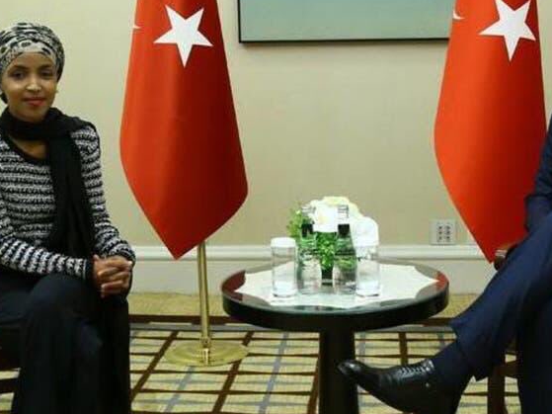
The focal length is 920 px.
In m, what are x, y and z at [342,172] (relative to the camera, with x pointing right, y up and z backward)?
(0.31, 0.16, -4.33)

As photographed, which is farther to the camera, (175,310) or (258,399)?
(175,310)

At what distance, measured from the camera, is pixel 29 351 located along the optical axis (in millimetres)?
2144

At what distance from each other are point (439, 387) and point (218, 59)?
1.73 meters

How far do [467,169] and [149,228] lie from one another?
1786 millimetres

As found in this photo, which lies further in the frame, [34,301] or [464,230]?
[464,230]

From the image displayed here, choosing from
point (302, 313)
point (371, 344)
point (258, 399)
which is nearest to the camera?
point (302, 313)

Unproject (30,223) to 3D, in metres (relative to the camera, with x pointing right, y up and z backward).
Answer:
(-0.63, -0.04, -2.41)

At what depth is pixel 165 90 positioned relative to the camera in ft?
11.0

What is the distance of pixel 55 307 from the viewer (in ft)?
7.09

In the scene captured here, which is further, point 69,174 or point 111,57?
point 111,57

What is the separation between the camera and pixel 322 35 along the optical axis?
13.8 ft

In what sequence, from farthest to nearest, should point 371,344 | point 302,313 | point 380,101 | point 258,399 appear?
point 380,101 → point 371,344 → point 258,399 → point 302,313

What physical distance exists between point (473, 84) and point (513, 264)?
1292 millimetres

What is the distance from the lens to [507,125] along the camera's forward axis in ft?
10.7

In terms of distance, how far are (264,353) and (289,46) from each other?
150 cm

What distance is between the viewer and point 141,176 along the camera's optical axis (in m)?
3.40

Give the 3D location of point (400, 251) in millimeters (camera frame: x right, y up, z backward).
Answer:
(591, -211, -4331)

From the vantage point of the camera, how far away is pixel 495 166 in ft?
10.7

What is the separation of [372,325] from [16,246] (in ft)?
3.01

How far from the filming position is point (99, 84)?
4397mm

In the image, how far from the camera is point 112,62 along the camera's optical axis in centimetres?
437

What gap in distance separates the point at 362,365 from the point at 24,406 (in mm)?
782
